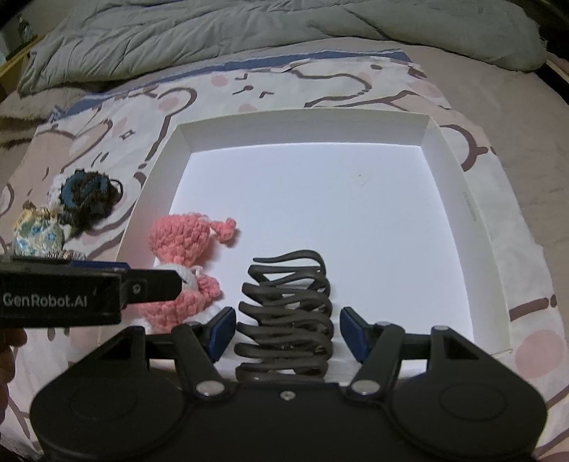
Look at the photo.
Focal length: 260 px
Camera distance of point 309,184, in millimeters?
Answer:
I'd estimate 275 millimeters.
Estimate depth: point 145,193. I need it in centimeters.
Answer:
That's 23.8 centimeters.
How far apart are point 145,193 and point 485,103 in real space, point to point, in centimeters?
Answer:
~62.1 centimeters
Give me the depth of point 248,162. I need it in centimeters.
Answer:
That's 29.8 centimeters.
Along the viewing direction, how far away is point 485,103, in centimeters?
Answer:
Roughly 37.7 centimeters from the viewpoint.
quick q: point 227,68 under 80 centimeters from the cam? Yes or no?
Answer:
Yes.
